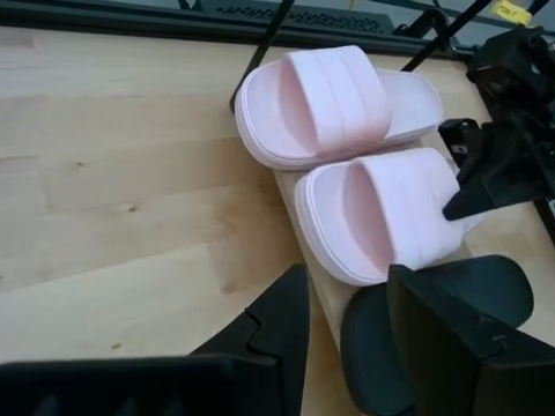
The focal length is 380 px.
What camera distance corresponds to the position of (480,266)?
0.33m

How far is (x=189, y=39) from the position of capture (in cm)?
38.6

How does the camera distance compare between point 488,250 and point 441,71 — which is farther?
point 441,71

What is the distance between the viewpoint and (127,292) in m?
0.28

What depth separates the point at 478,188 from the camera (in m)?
0.26

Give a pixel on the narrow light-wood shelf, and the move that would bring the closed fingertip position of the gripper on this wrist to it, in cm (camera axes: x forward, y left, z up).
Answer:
(285, 185), offset (20.7, 1.4, 3.9)

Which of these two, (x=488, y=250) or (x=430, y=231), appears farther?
(x=488, y=250)

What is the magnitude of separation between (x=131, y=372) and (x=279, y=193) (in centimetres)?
33.1

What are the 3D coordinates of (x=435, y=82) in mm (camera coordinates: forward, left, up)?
(558, -245, 195)

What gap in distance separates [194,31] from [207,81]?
5.2 centimetres

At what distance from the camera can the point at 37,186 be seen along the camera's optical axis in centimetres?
28.3

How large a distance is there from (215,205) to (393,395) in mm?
208

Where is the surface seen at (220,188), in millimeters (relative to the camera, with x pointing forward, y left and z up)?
(343, 50, 17)

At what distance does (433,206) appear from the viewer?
0.27 metres

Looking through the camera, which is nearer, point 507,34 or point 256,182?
point 507,34

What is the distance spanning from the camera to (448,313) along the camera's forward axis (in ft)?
0.24

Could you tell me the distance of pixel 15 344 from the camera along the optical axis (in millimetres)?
245
